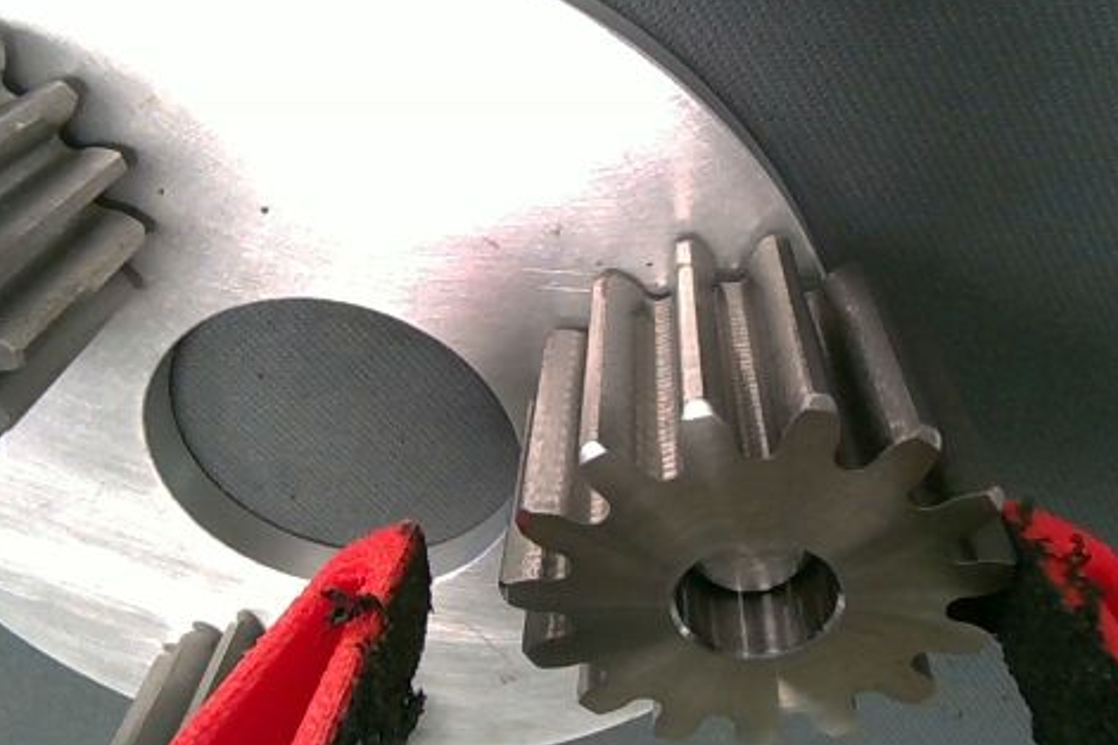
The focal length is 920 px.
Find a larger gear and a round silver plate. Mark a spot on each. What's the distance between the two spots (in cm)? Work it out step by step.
Larger gear: pixel (729, 546), depth ≈ 8.1 cm
Round silver plate: pixel (376, 115), depth ≈ 9.8 cm
Offset in the image plane ≈ 5.5 cm
Depth offset = 9.8 - 8.1 = 1.7 cm
Distance = √(offset in the image plane² + depth offset²) = √(5.5² + 1.7²) = 5.8 cm
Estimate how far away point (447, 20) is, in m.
0.094
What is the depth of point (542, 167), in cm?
10.1
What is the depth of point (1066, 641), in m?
0.076
